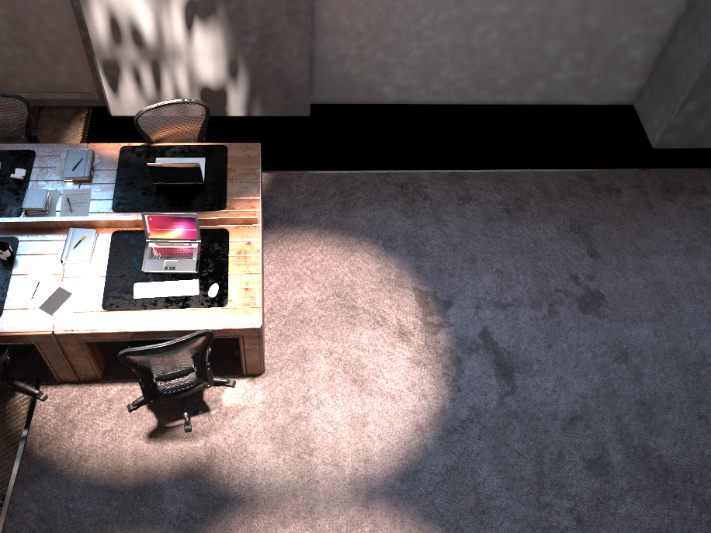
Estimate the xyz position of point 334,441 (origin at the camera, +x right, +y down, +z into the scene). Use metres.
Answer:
(-0.15, 1.28, 5.00)

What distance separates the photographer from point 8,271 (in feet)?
15.5

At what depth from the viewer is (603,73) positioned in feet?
23.1

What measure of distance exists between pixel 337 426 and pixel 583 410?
1.90 m

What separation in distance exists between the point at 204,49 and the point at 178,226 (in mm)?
1966

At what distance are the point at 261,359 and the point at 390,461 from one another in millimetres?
1191

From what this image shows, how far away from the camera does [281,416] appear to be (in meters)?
5.07

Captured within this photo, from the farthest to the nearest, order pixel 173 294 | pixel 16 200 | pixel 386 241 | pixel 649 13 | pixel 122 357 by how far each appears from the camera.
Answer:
pixel 649 13 > pixel 386 241 > pixel 16 200 > pixel 173 294 > pixel 122 357

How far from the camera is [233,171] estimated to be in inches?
214

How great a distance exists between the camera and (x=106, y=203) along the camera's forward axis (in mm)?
5151

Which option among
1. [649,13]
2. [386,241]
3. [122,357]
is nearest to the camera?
[122,357]

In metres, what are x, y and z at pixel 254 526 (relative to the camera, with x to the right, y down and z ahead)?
(-0.68, 1.75, 4.61)

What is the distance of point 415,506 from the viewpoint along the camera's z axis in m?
4.79

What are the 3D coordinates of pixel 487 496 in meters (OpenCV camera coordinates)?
(0.94, 1.63, 4.87)

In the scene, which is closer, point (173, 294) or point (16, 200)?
point (173, 294)

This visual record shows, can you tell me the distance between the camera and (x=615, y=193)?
6.65 metres

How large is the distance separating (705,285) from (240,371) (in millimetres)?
4094

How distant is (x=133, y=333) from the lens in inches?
181

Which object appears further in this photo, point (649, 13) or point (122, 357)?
point (649, 13)

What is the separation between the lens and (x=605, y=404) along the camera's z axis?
17.6 ft

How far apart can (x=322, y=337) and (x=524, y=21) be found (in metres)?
3.51

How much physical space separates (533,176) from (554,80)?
114 cm
